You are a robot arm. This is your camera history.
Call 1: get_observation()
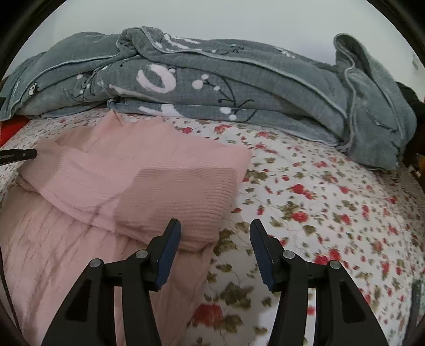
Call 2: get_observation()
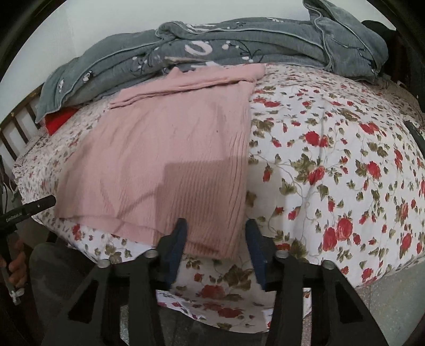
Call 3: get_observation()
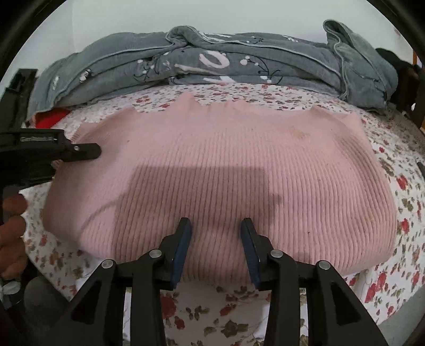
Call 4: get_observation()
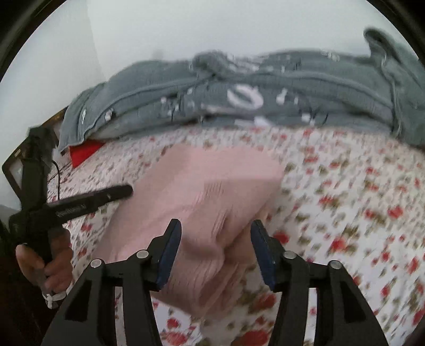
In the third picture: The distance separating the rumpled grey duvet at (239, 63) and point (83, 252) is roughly 0.57 m.
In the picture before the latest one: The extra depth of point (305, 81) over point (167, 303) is 0.31 m.
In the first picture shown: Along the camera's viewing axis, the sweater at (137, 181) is 0.15 m out.
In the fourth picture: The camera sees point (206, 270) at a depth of 0.11 m.
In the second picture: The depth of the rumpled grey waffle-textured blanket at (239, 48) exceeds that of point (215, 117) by 0.22 m.
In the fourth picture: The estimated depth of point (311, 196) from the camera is 0.20 m.
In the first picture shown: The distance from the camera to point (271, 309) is 0.09 m.
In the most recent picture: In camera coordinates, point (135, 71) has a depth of 0.49 m.
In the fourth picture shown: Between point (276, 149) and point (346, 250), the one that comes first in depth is point (346, 250).
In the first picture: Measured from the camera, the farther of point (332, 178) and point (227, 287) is point (332, 178).
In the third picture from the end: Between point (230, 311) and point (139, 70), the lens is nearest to point (230, 311).
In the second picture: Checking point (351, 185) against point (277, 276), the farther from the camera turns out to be point (351, 185).
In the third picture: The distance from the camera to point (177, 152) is 0.16 m.
